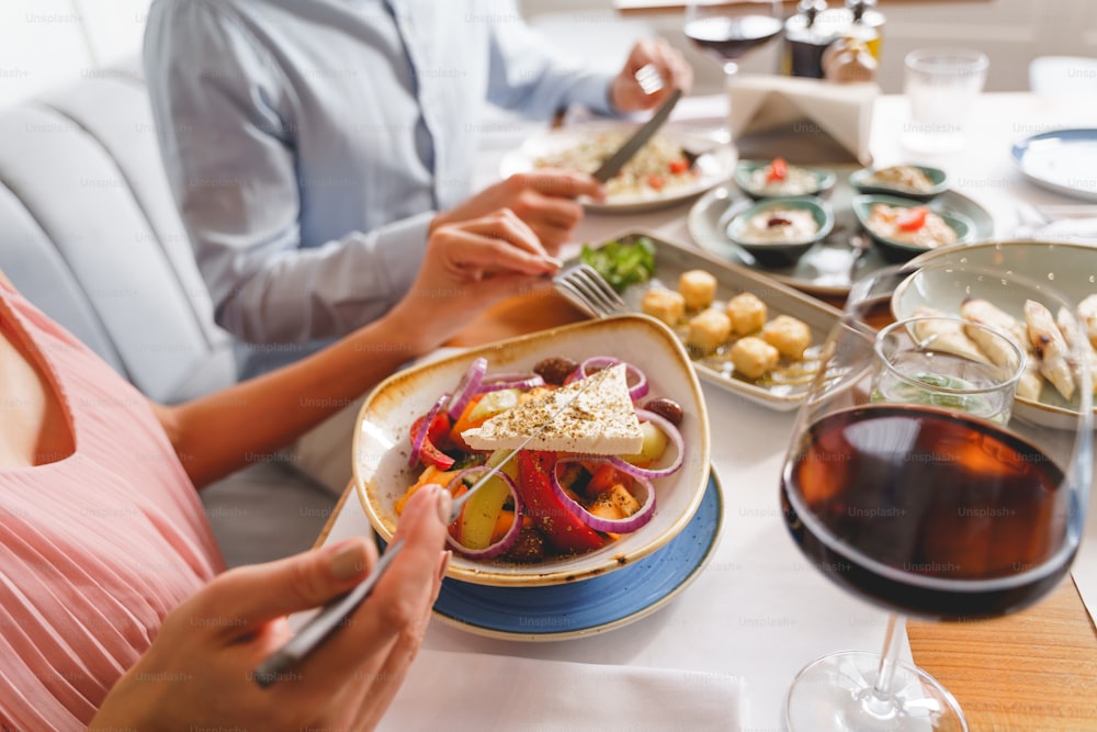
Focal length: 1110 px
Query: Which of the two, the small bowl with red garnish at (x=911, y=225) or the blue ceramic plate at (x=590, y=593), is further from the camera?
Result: The small bowl with red garnish
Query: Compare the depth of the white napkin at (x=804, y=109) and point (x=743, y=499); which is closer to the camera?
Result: Point (x=743, y=499)
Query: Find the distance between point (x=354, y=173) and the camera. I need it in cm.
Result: 114.4 cm
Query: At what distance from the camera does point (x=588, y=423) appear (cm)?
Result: 64.3 cm
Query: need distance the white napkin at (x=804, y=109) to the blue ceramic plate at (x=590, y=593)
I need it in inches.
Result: 26.7 in
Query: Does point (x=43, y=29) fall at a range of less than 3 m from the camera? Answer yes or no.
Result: Yes
